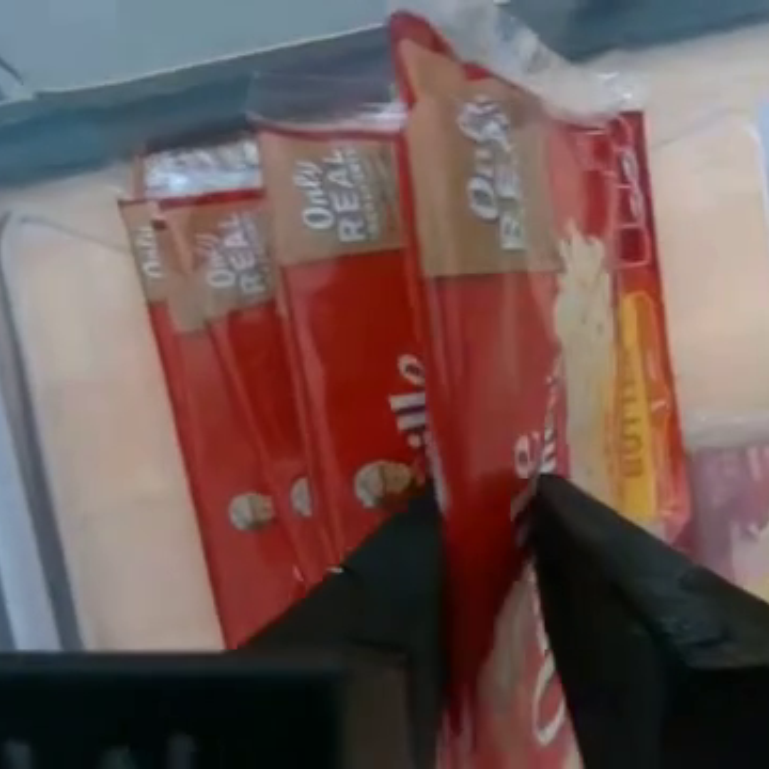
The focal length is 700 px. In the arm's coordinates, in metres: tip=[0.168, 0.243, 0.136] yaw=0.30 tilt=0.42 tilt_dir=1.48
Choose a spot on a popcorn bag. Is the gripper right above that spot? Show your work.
Popcorn bag: pixel (543, 342)
Where the gripper would land: (494, 512)
Gap right in the picture ≈ 0.005 m
Gap up in the picture ≈ 0.026 m
Picture right, in the arm's axes = (cos(yaw), sin(yaw)) = (cos(0.30), sin(0.30)) = (0.955, 0.296)
Picture up, in the arm's axes = (-sin(yaw), cos(yaw)) = (-0.296, 0.955)
Move = gap right × picture right + gap up × picture up = 0.005 × (0.955, 0.296) + 0.026 × (-0.296, 0.955) = (-0.003, 0.026) m
Target = tip + move = (0.168, 0.243) + (-0.003, 0.026) = (0.165, 0.269) m
Distance to move = √((-0.003)² + 0.026²) = 0.026 m
Lined up (within 0.02 m)? 0.026 ≥ 0.02, so no
